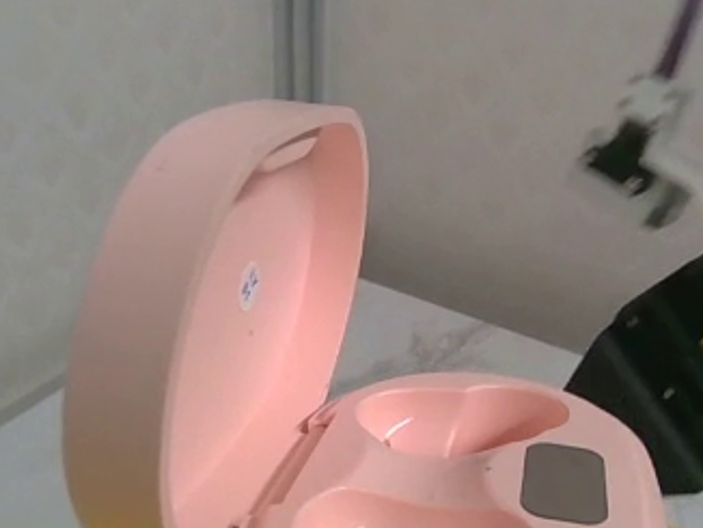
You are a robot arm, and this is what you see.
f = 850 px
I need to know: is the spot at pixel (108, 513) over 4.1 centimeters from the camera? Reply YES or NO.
YES

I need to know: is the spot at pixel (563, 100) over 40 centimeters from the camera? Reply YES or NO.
YES

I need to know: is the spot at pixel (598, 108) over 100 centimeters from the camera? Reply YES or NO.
NO

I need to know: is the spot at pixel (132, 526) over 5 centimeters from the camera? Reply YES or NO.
YES

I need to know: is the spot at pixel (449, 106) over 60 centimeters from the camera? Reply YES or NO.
YES

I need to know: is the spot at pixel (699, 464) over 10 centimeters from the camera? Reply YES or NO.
YES

